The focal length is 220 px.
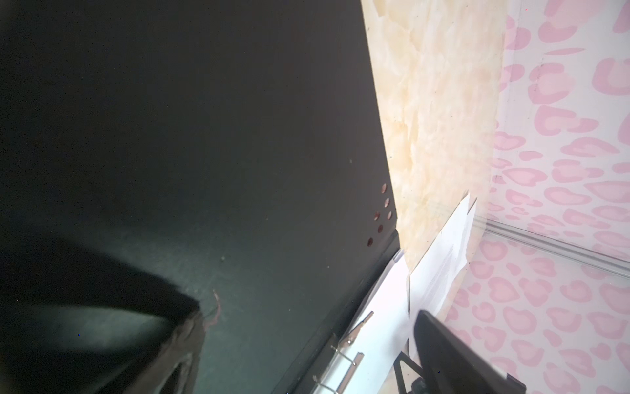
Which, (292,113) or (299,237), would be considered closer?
(292,113)

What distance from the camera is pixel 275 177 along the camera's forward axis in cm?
9.9

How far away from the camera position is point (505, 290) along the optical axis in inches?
27.21

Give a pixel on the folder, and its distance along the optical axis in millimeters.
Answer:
(204,137), 75 millimeters

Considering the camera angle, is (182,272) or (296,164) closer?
(182,272)

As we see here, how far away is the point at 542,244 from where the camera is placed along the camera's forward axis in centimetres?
67.2

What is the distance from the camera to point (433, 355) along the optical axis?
0.08 m

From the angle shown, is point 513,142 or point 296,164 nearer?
point 296,164

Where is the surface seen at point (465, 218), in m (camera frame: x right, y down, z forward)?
(0.307, 0.039, 0.429)

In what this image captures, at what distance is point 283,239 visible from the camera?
112mm

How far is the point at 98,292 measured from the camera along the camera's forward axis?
65 mm

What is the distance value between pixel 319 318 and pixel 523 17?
1.456 feet

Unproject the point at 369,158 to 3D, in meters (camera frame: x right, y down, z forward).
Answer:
(0.041, -0.024, 0.147)

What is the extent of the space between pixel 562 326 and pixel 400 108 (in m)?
0.86

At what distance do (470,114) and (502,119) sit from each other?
0.22 m

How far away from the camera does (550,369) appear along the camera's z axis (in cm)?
58.2

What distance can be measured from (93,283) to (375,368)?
1.039 feet

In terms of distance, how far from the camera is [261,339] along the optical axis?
120mm
